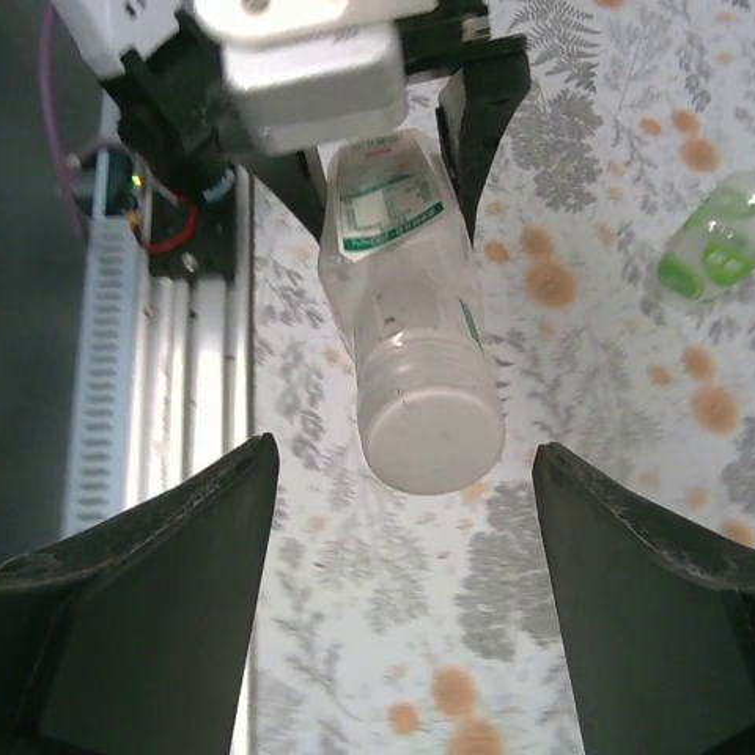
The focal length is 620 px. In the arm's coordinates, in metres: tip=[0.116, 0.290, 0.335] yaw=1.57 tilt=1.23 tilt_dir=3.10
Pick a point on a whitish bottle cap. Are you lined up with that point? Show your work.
Whitish bottle cap: at (428, 425)
Spot straight below the gripper: (398, 471)
Offset right in the image ≈ 0.007 m
Offset up in the image ≈ 0.010 m
Image right, in the arm's axes = (cos(yaw), sin(yaw)) = (cos(1.57), sin(1.57)) = (0.001, 1.000)
Image up, in the arm's axes = (-sin(yaw), cos(yaw)) = (-1.000, 0.001)
Move = offset right · image right + offset up · image up = 0.007 · (0.001, 1.000) + 0.010 · (-1.000, 0.001) = (-0.010, 0.007) m
Target = tip + move = (0.116, 0.290) + (-0.010, 0.007) = (0.106, 0.297) m
Length of the move = √((-0.010)² + 0.007²) = 0.012 m
Lined up (within 0.02 m)? 0.012 < 0.02, so yes
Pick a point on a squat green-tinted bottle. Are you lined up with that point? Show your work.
Squat green-tinted bottle: at (724, 236)
Spot straight below the gripper: (398, 471)
Offset right in the image ≈ 0.253 m
Offset up in the image ≈ 0.218 m
Image right, in the arm's axes = (cos(yaw), sin(yaw)) = (cos(1.57), sin(1.57)) = (0.001, 1.000)
Image up, in the arm's axes = (-sin(yaw), cos(yaw)) = (-1.000, 0.001)
Move = offset right · image right + offset up · image up = 0.253 · (0.001, 1.000) + 0.218 · (-1.000, 0.001) = (-0.218, 0.253) m
Target = tip + move = (0.116, 0.290) + (-0.218, 0.253) = (-0.102, 0.543) m
Length of the move = √((-0.218)² + 0.253²) = 0.334 m
Lined up (within 0.02 m)? 0.334 ≥ 0.02, so no
